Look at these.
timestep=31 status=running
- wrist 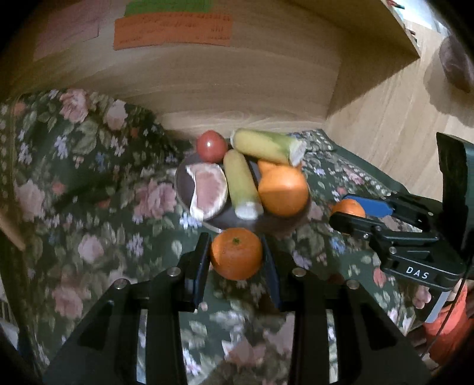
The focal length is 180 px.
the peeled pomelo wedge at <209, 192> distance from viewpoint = 8.2in.
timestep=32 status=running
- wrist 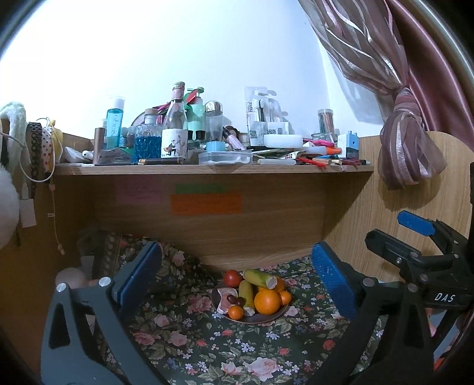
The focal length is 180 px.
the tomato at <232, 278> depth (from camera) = 17.4in.
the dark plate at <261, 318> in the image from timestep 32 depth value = 13.0in.
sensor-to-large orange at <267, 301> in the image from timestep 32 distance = 13.2in.
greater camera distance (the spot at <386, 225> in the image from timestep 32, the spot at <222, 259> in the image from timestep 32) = The spot at <222, 259> in the image from timestep 32.
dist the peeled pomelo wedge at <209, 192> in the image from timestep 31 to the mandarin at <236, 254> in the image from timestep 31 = 4.7in.
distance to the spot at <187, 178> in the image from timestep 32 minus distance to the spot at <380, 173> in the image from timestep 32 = 7.8in.
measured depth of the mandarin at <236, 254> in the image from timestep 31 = 3.8in.
